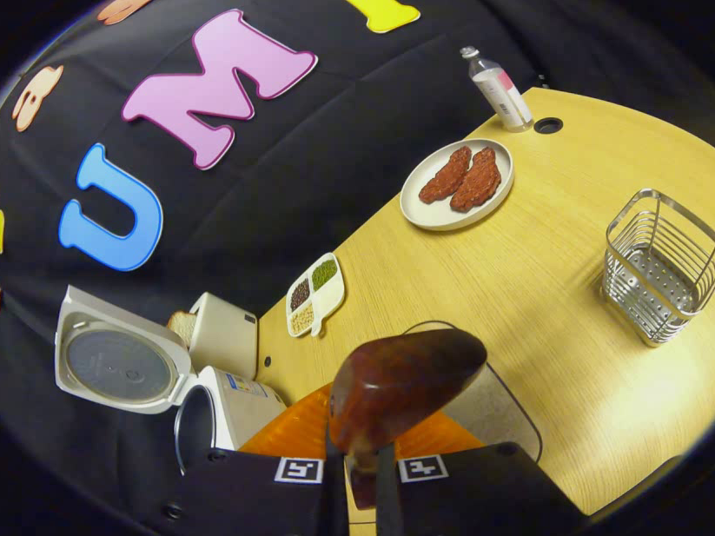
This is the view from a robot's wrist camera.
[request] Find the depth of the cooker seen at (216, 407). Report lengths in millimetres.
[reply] approximately 264 millimeters
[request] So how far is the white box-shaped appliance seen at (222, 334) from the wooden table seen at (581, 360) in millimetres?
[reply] approximately 597 millimeters
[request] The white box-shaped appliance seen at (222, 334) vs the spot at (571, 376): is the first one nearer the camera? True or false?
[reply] false
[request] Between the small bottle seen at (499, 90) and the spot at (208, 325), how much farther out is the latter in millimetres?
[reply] approximately 192 millimeters
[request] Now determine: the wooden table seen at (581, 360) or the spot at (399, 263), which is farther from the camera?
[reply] the spot at (399, 263)
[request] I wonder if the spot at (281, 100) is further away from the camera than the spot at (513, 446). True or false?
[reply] true
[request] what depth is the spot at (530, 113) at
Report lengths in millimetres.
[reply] approximately 342 millimeters
